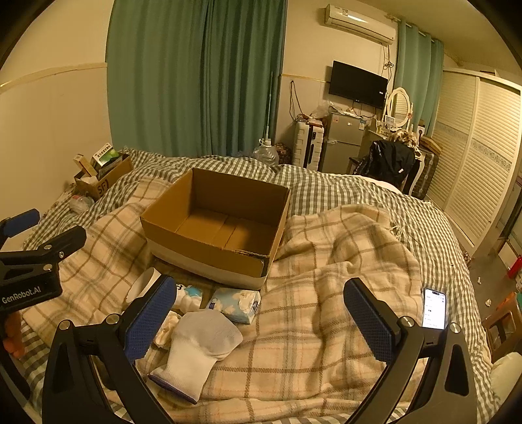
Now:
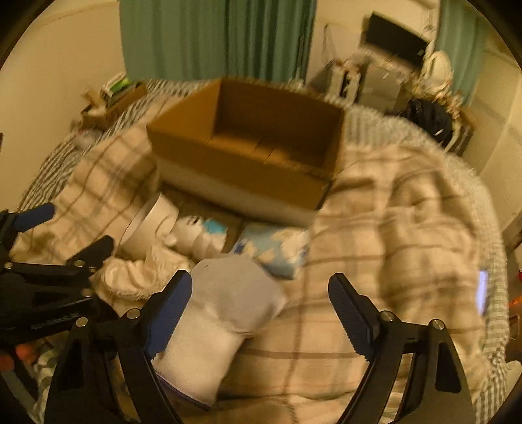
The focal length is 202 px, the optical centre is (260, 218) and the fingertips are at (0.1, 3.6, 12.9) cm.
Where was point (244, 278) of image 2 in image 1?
[215, 322]
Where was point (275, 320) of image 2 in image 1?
[236, 350]
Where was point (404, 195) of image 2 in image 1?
[341, 252]
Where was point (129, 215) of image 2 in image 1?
[129, 280]
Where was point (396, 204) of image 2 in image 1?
[334, 260]
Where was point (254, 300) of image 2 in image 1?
[221, 335]
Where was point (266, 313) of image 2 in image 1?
[230, 344]
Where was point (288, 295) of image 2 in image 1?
[244, 334]
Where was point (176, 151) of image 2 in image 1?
[163, 238]
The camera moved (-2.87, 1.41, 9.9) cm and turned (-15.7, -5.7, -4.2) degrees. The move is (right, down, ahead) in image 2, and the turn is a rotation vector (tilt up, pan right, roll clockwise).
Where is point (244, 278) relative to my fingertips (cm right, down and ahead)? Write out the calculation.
Same point in image 1: (215, 322)
Lens distortion: too large to triangulate
Depth ~ 14.6 cm
Right of the camera = (x - centre x) * depth / focal length = (244 - 260) * 14.6 / 202 = -1.2 cm
Down from the camera = (y - centre y) * depth / focal length = (278 - 218) * 14.6 / 202 = 4.3 cm
From the fingertips = (right, down, depth) - fingertips = (-1.2, 4.3, 14.6) - (0.1, 3.6, 12.9) = (-1.3, 0.7, 1.7) cm
Would the fingertips close on that exact spot? maybe
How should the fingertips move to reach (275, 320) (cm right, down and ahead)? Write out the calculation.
Same point in image 1: (236, 350)
Lens distortion: too large to triangulate
Depth ~ 15.1 cm
Right of the camera ~ 1.2 cm
Down from the camera ~ 8.4 cm
From the fingertips = (right, down, depth) - fingertips = (1.2, 8.4, 15.1) - (0.1, 3.6, 12.9) = (1.1, 4.8, 2.2) cm
Would the fingertips close on that exact spot? no
